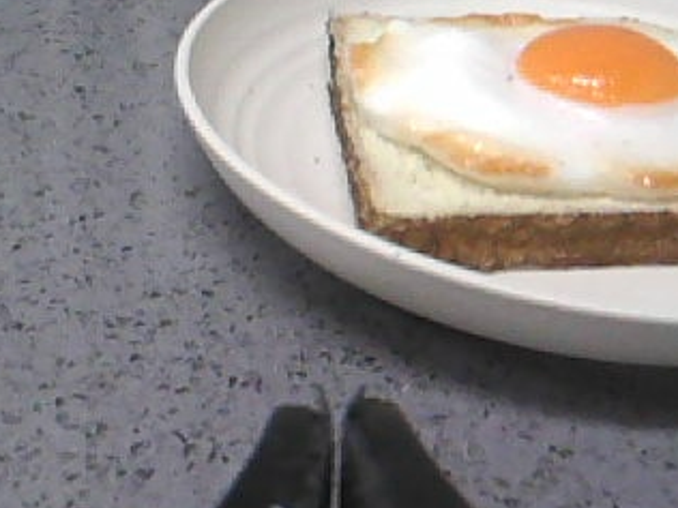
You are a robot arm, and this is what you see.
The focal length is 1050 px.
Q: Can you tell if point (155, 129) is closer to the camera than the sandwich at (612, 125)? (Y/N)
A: N
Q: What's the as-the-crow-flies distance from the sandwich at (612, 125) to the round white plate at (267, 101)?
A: 9.4 centimetres
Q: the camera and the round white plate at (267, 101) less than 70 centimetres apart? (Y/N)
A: Y
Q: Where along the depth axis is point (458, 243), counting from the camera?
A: 23.0 centimetres
